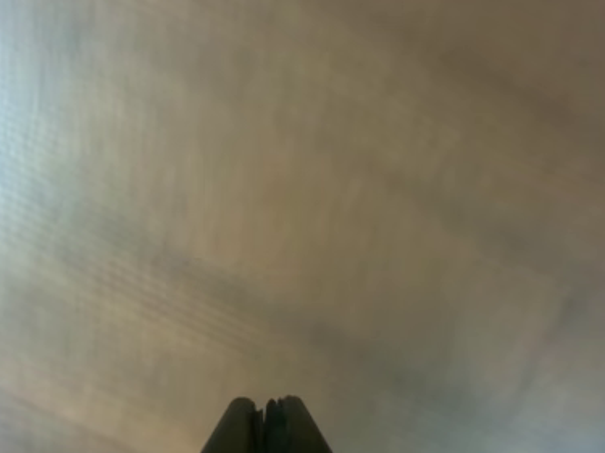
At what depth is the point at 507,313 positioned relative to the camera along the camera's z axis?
16.8 cm

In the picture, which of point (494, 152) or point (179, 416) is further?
point (494, 152)

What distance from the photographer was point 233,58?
0.155 m

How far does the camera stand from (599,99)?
0.184m

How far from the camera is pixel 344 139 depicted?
16.1cm

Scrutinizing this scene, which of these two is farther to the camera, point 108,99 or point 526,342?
point 526,342

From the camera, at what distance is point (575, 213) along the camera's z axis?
0.581ft

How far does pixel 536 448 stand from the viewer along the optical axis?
0.543 ft

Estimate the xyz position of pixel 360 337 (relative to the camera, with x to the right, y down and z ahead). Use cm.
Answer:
(1.7, 3.3, 15.6)

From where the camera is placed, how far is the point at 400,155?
165mm

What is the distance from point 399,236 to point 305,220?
1.17 inches

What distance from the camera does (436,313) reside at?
0.162m

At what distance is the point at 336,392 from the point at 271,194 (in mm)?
61

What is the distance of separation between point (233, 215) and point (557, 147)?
11.0 cm

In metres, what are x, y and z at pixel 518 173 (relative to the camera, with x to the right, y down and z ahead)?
(0.069, -0.017, 0.174)

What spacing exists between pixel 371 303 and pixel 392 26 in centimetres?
8.7

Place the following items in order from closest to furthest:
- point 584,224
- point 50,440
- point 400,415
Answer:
1. point 50,440
2. point 400,415
3. point 584,224

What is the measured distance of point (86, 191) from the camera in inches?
5.57

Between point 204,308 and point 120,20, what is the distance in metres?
0.086

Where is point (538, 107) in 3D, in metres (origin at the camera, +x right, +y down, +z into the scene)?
(0.077, -0.039, 0.178)

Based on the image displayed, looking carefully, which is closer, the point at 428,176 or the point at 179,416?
the point at 179,416

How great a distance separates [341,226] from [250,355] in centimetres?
4.6

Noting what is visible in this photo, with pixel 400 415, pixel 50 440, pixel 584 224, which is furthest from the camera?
pixel 584 224
